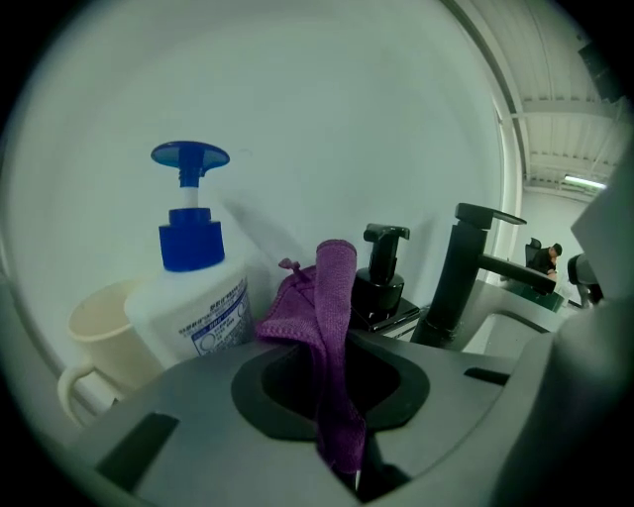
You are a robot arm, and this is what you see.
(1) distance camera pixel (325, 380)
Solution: I'd estimate 0.082 m.
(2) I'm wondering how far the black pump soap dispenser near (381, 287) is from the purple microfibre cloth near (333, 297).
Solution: 0.043 m
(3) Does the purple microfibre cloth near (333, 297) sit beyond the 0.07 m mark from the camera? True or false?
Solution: true
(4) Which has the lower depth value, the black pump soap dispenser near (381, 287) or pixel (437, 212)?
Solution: The black pump soap dispenser near (381, 287) is closest.
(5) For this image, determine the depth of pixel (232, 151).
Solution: It's 0.092 m away.
